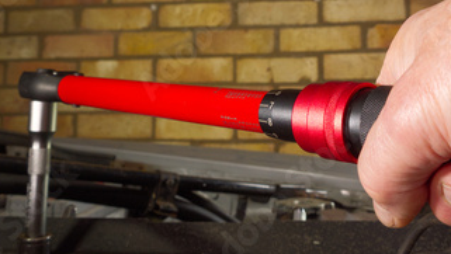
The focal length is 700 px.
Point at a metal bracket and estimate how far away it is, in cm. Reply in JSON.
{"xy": [165, 197], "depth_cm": 86.8}
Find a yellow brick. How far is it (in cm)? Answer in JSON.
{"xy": [364, 9], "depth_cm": 168.3}
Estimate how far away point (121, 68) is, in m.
1.772
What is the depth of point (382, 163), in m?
0.563
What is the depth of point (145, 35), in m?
1.768
